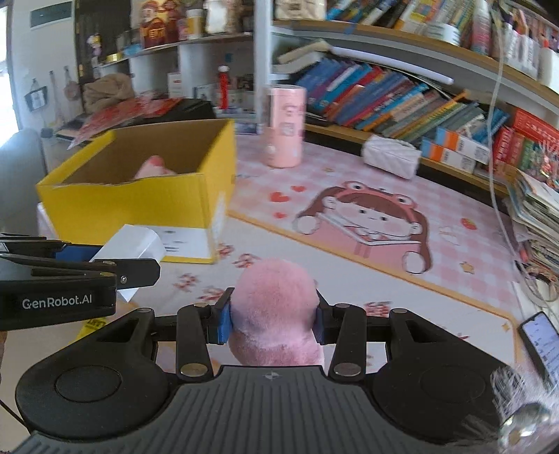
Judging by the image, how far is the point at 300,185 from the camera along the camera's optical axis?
454 millimetres

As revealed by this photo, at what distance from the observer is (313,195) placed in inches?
16.89

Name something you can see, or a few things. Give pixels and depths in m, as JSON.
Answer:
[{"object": "tabletop", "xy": [385, 280], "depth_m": 0.284}, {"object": "pink plush chick", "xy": [276, 307], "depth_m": 0.104}]

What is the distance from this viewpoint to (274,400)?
0.047 m

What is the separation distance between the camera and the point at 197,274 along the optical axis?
286 millimetres

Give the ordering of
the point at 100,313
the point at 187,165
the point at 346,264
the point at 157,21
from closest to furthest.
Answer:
the point at 100,313, the point at 346,264, the point at 187,165, the point at 157,21

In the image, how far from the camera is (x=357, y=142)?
59.5 cm

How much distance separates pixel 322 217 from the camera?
0.380 metres

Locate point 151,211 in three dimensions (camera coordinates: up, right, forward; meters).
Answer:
(0.021, -0.123, 0.248)

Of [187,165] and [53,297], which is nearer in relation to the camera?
[53,297]

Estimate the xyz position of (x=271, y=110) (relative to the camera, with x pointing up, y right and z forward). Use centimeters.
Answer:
(22.2, 0.2, 43.9)

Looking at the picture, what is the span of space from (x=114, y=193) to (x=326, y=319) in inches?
9.41

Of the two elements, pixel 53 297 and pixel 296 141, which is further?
pixel 296 141

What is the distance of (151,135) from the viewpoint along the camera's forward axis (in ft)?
1.309

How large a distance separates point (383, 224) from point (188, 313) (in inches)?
13.78

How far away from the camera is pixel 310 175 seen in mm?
486

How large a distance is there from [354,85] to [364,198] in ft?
1.168

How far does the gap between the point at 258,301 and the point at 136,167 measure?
44.2 centimetres
